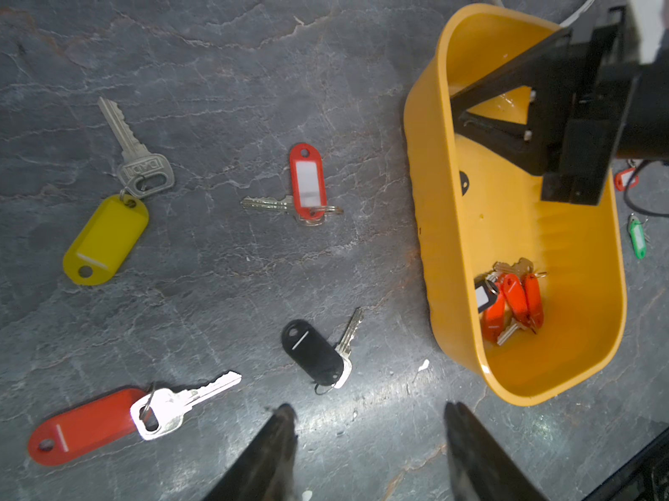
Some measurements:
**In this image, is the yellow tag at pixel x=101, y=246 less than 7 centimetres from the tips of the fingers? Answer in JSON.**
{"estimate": false}

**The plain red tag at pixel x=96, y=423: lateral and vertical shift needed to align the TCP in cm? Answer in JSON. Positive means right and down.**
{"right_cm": -14.0, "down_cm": 4.9}

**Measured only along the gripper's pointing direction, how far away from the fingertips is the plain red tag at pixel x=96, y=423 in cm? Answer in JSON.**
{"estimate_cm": 3.0}

